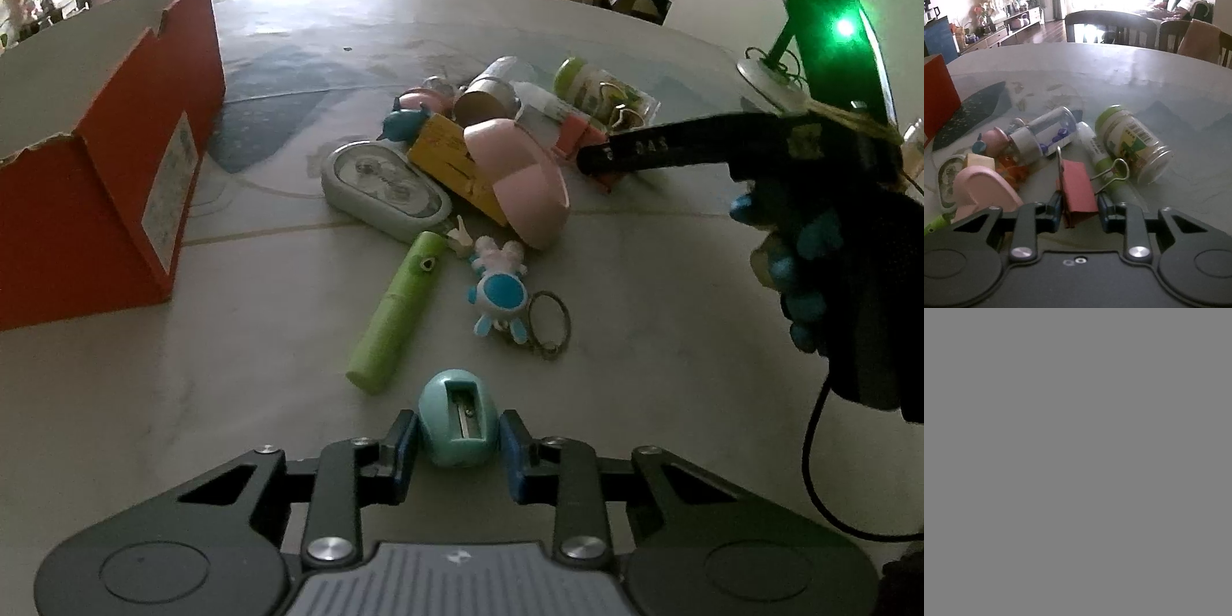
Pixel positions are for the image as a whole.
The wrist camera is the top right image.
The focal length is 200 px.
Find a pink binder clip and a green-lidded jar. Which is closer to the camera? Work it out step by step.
Pink binder clip: at (1078, 183), depth ≈ 14.5 cm
Green-lidded jar: at (1132, 140), depth ≈ 17.4 cm
Depths: 14.5 < 17.4
Closer: pink binder clip
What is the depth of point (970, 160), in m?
0.170
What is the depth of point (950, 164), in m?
0.201
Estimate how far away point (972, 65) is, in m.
0.461
